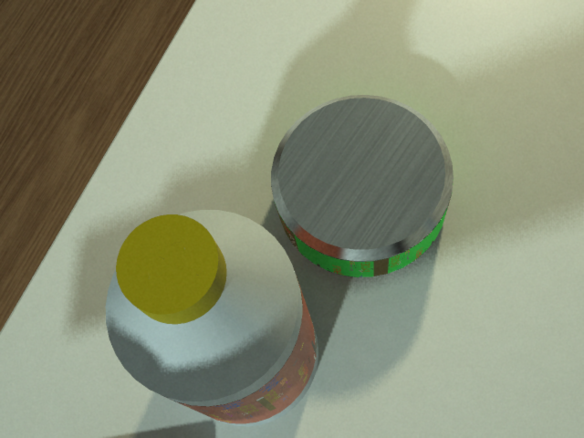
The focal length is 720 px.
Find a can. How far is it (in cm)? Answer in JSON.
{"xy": [362, 185], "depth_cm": 32.8}
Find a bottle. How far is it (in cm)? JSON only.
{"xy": [213, 317], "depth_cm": 21.8}
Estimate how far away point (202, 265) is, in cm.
20.4
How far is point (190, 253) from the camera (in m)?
0.205
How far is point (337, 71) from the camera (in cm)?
39.1
